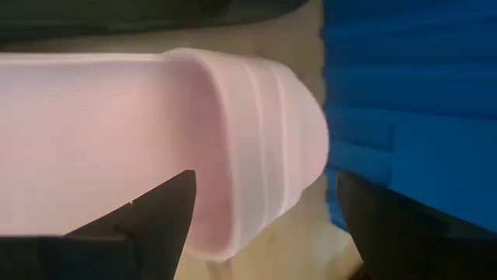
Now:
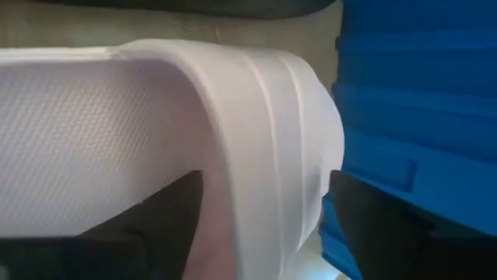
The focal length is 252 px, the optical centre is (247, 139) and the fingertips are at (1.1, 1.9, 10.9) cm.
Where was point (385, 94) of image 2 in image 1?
[363, 70]
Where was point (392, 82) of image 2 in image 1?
[367, 59]
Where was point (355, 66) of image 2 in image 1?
[337, 50]
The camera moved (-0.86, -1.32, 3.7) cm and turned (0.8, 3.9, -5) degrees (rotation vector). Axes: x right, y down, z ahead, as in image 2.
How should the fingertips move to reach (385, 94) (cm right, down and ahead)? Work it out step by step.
Match in image 1: (363, 70)
Lens distortion: small
Without the rotation = (363, 70) rotated by (-0.8, -3.9, 5) degrees = (348, 85)
Shift in x = 348 - 385 = -37 px
Pixels from centre = 348 - 247 = 101 px
Depth = (focal length * move right - pixels from centre * move ahead) / shift = (252 * (-0.86) - 101 * 3.7) / (-37) = (-216.72 - 373.7) / (-37) = -590.42 / (-37) = 16.0 cm
Right of the camera = (x - centre x) * depth / focal length = (385 - 247) * 16.0 / 252 = 8.8 cm
Down from the camera = (y - centre y) * depth / focal length = (94 - 139) * 16.0 / 252 = -2.9 cm
Offset = (right, down, depth) - fingertips = (8.8, -2.9, 16.0) - (1.1, 1.9, 10.9) = (7.7, -4.8, 5.1) cm
Is that point where the fingertips would close? no
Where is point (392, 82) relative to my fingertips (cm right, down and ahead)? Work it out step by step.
Match in image 1: (367, 59)
Lens distortion: small
Without the rotation = (367, 59) rotated by (-0.8, -3.9, 5) degrees = (352, 75)
Shift in x = 352 - 392 = -40 px
Pixels from centre = 352 - 247 = 105 px
Depth = (focal length * move right - pixels from centre * move ahead) / shift = (252 * (-0.86) - 105 * 3.7) / (-40) = (-216.72 - 388.5) / (-40) = -605.22 / (-40) = 15.1 cm
Right of the camera = (x - centre x) * depth / focal length = (392 - 247) * 15.1 / 252 = 8.7 cm
Down from the camera = (y - centre y) * depth / focal length = (82 - 139) * 15.1 / 252 = -3.4 cm
Offset = (right, down, depth) - fingertips = (8.7, -3.4, 15.1) - (1.1, 1.9, 10.9) = (7.6, -5.3, 4.2) cm
Is that point where the fingertips would close? no
